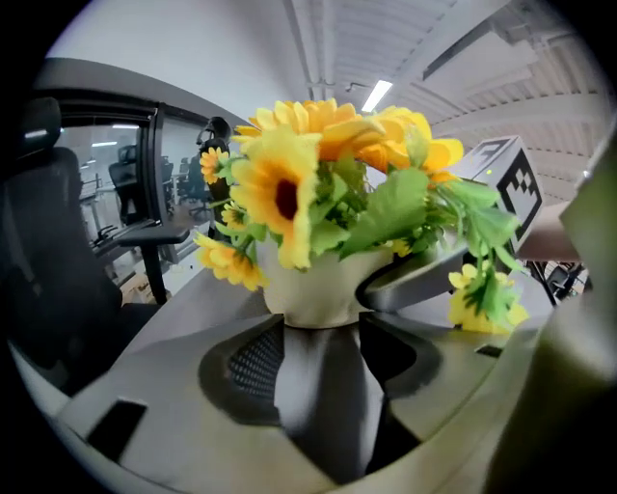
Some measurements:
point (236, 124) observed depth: 120.6 centimetres.
